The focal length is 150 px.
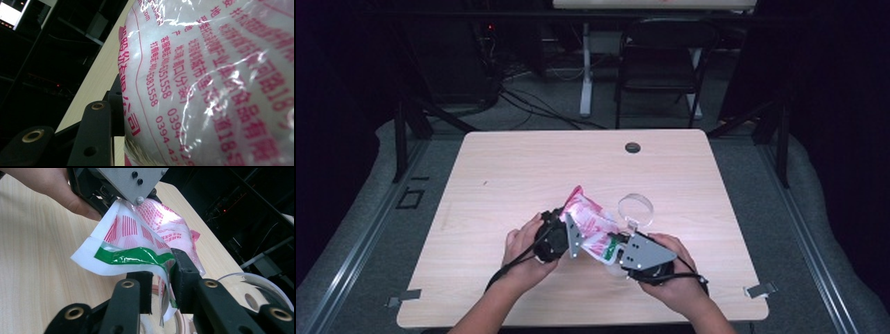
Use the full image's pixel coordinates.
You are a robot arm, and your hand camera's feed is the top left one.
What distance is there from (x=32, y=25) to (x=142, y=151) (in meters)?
1.716

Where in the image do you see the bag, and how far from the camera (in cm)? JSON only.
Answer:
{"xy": [214, 80], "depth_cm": 5.3}

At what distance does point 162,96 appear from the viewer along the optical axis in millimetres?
63

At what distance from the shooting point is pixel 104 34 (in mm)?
1602

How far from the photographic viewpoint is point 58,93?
5.646ft

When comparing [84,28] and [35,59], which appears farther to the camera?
[84,28]

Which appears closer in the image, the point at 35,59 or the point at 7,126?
the point at 35,59

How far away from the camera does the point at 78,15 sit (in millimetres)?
1459

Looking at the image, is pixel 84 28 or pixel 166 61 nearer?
pixel 166 61

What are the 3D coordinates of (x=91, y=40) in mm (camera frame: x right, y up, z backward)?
(-597, 450, -1602)

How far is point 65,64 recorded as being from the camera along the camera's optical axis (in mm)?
1556

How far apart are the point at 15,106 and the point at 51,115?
25.9cm

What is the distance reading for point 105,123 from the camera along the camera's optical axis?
0.222 ft

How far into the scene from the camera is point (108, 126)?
0.218 feet

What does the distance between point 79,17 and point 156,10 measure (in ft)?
5.402

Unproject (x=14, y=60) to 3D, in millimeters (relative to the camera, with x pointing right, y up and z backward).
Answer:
(-1311, 225, -1473)

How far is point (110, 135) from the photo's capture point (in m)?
0.061
